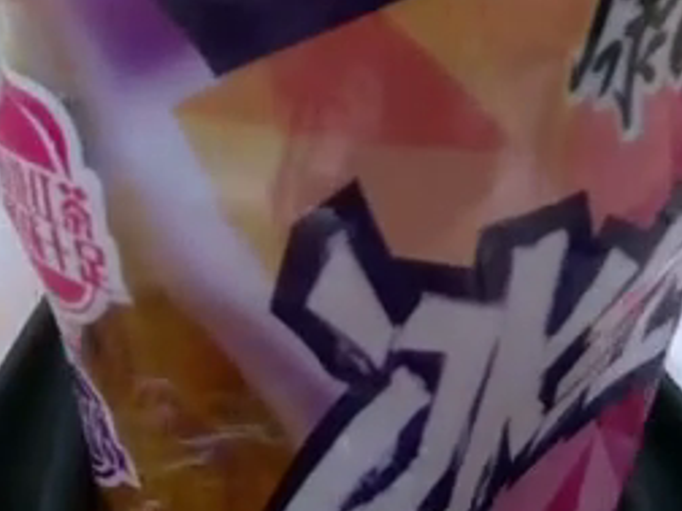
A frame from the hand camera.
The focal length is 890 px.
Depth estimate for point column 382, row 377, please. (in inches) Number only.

2.5

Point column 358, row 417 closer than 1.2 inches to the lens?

no

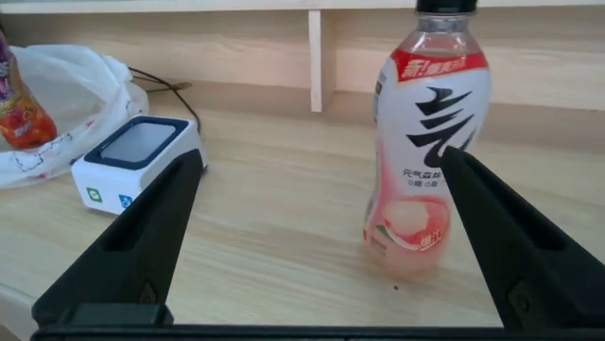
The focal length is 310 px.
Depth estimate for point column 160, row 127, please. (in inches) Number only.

15.0

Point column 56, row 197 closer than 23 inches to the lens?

yes

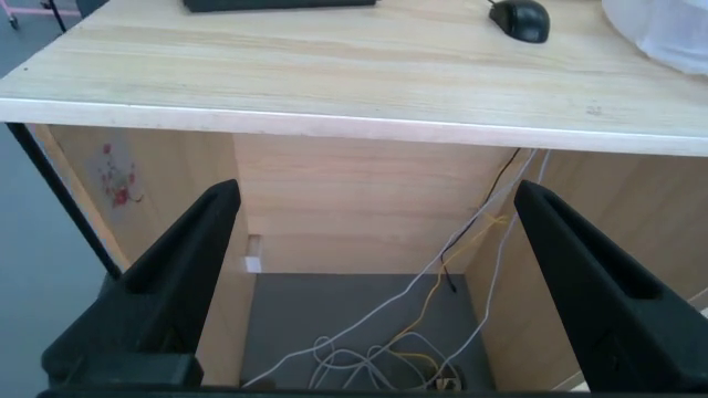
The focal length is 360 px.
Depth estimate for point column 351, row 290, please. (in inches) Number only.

50.6

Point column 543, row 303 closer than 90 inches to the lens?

yes

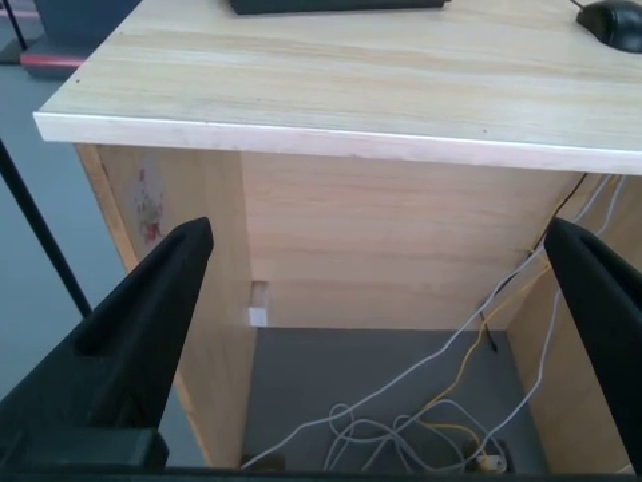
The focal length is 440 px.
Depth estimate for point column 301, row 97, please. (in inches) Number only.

10.9

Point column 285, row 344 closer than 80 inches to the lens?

yes

